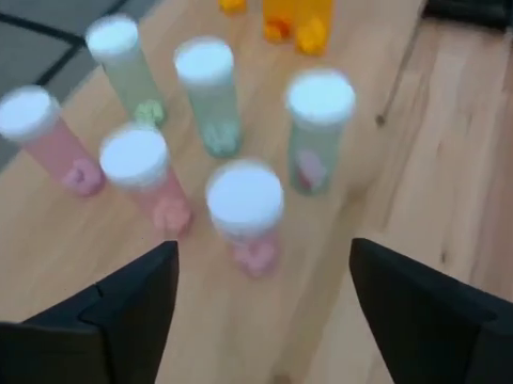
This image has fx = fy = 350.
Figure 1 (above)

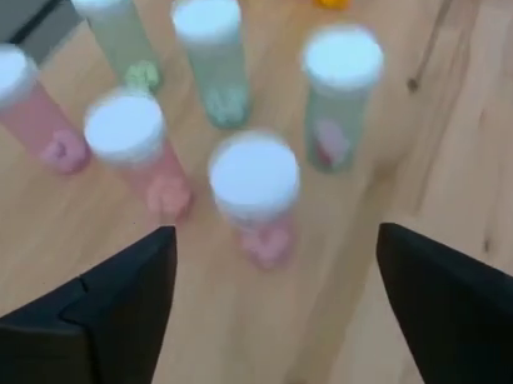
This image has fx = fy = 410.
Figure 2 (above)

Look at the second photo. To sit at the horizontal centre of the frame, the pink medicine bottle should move right.
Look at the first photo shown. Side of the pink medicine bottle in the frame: left.
